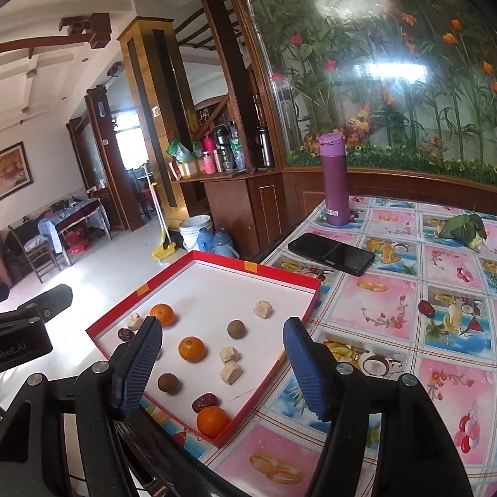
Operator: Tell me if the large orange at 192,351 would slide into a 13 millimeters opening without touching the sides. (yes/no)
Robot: No
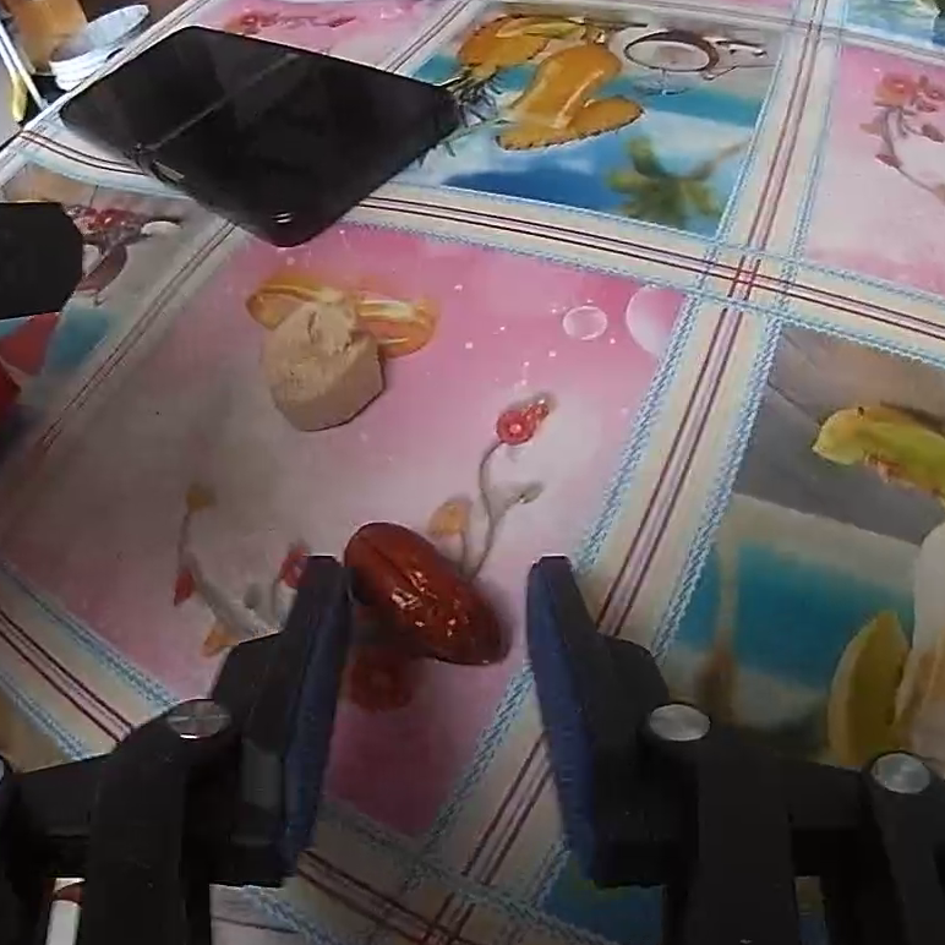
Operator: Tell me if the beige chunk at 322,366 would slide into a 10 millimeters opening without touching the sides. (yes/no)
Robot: No
